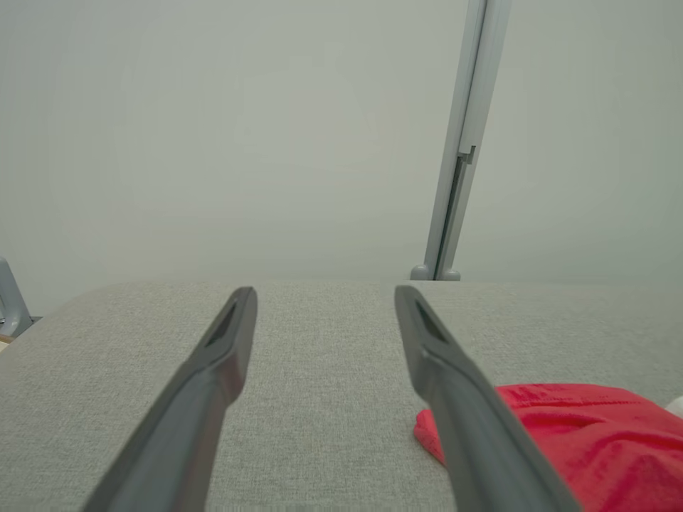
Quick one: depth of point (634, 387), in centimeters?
28.0 centimeters
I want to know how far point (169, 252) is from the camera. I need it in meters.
0.763 meters
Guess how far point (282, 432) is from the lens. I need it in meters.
0.232 meters
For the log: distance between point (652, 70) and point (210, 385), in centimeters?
88.4 centimeters
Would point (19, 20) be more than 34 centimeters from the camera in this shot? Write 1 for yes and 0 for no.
1
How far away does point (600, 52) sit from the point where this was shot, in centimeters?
61.3 centimeters
